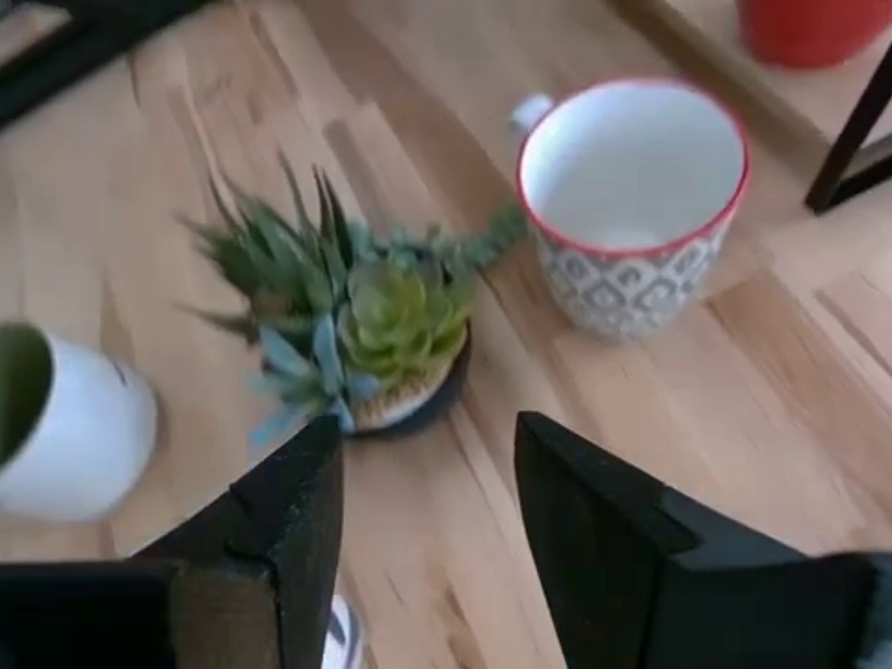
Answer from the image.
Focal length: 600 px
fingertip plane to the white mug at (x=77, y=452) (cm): 17.6
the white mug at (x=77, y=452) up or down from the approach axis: down
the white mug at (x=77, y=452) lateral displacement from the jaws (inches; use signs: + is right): -6.6
